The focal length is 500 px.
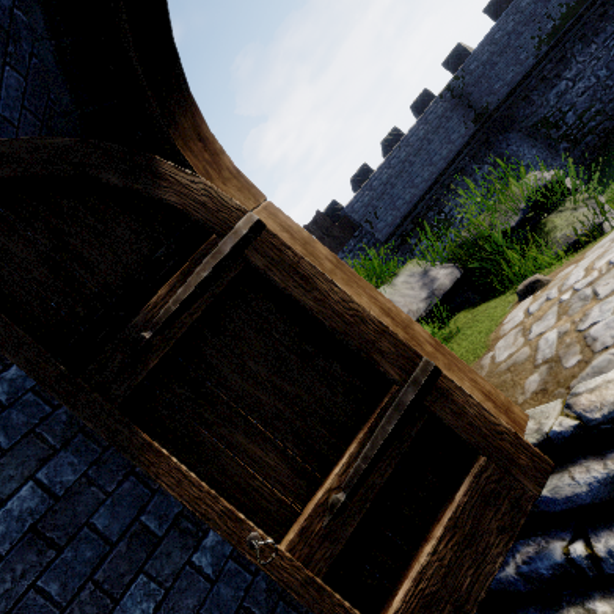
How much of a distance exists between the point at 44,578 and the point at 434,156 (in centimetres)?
2684

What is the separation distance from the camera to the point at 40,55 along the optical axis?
8.21 feet

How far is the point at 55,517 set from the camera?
93.5 inches

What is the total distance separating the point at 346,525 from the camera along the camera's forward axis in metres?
2.32

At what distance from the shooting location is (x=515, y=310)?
522 centimetres

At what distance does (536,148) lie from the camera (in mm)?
26487

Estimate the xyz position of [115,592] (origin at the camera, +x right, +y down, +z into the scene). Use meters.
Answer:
(-0.96, 1.43, 2.32)

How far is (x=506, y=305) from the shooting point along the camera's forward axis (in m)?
5.80

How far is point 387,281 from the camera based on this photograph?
7.53 meters

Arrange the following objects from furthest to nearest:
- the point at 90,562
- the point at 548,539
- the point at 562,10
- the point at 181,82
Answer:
the point at 562,10, the point at 181,82, the point at 548,539, the point at 90,562

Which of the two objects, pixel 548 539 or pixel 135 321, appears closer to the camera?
pixel 135 321

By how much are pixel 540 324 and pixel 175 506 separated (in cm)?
319

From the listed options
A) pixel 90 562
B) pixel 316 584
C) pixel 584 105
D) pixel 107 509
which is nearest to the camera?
pixel 316 584

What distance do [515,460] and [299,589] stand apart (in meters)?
1.29

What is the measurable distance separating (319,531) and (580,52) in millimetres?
28529

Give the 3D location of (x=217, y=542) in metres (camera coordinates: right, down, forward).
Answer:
(-0.53, 1.37, 2.78)

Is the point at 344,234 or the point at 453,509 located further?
the point at 344,234

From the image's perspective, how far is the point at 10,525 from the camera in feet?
7.34

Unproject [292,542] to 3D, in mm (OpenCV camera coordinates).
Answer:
(-74, 1078, 2224)

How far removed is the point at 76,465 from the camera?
2.60m

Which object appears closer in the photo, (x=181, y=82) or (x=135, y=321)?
(x=135, y=321)

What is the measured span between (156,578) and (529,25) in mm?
28285

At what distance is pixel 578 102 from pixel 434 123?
6416 millimetres
